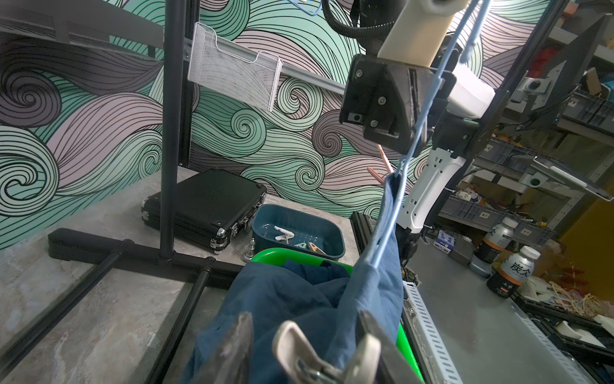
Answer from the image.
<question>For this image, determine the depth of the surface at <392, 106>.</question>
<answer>20.0 cm</answer>
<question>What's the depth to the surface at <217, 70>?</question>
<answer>66.9 cm</answer>
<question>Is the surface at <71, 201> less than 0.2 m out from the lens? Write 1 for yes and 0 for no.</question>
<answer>0</answer>
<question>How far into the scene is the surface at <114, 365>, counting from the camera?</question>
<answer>29.0 cm</answer>
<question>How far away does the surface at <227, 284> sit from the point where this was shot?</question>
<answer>43.0 cm</answer>
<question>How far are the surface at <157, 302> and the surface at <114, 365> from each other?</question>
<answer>9.4 cm</answer>
